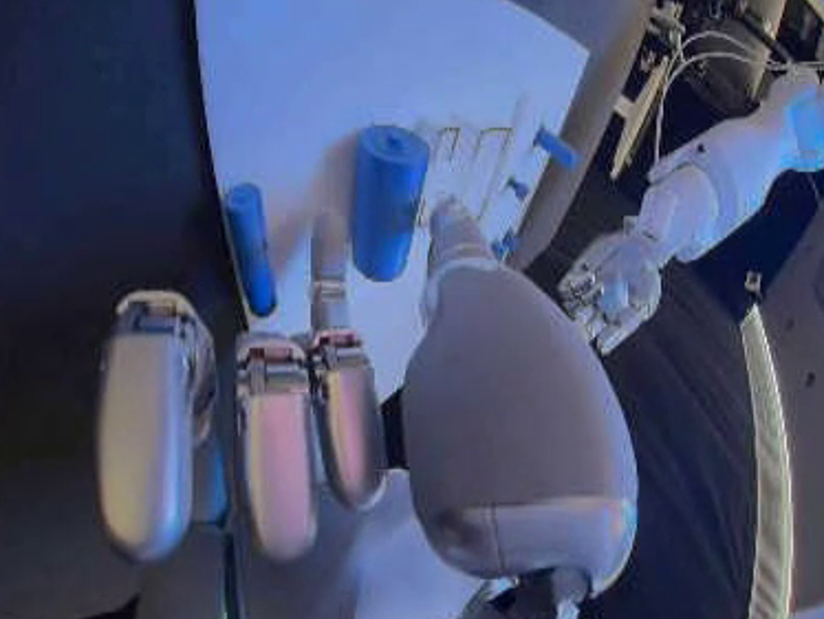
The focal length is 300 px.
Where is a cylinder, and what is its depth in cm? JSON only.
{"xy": [391, 201], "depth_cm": 12.6}
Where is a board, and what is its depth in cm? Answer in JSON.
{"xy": [349, 64], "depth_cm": 10.6}
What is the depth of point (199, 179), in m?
0.092
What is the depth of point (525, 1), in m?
0.144
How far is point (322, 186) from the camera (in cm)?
13.4
